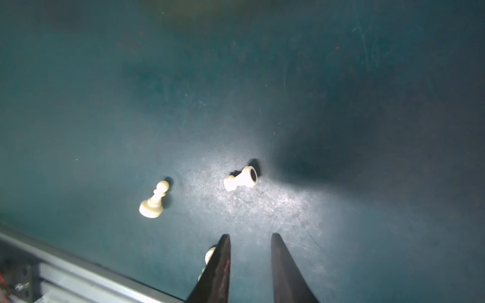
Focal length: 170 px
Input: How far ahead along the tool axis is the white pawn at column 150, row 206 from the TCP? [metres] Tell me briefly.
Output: 0.067 m or so.
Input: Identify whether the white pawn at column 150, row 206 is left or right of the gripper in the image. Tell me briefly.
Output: The white pawn at column 150, row 206? left.
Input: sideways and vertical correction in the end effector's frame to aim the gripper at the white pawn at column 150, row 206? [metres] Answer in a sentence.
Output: Shift 0.098 m left and 0.039 m down.
